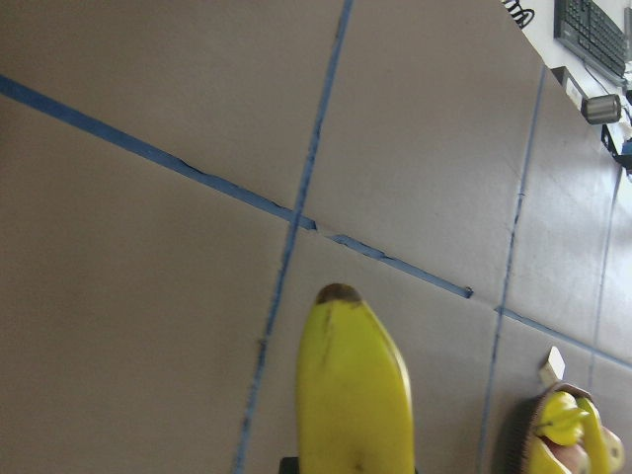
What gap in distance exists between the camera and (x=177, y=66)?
32.8 cm

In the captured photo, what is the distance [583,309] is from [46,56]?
3.048 feet

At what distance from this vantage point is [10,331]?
0.879 ft

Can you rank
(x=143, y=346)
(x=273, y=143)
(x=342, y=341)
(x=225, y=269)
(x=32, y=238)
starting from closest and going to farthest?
(x=342, y=341)
(x=32, y=238)
(x=143, y=346)
(x=225, y=269)
(x=273, y=143)

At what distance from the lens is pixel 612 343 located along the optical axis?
39.14 inches

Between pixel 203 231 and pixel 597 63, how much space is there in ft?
3.90

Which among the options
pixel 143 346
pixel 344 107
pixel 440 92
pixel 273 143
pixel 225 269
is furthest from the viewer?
pixel 440 92

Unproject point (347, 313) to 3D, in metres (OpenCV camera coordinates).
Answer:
(0.009, 0.021, 0.131)

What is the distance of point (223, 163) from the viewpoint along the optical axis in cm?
35.6

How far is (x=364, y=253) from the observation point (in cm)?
46.5

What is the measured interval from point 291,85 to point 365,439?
33.5cm

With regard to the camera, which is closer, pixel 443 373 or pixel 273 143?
pixel 273 143

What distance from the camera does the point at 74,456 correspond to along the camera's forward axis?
293 millimetres

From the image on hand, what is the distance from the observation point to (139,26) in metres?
0.31

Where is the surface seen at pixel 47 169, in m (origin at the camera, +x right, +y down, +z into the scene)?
(-0.163, -0.043, 0.278)

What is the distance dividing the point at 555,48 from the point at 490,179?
558 millimetres

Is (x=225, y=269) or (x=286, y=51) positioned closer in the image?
(x=225, y=269)

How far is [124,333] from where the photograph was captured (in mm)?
311

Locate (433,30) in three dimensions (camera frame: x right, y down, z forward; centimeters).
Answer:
(13.4, -24.0, 52.6)

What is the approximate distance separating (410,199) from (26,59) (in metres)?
0.37

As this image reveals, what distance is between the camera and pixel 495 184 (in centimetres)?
63.6

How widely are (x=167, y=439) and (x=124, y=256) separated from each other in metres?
0.14

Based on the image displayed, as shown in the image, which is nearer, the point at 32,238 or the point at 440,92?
the point at 32,238
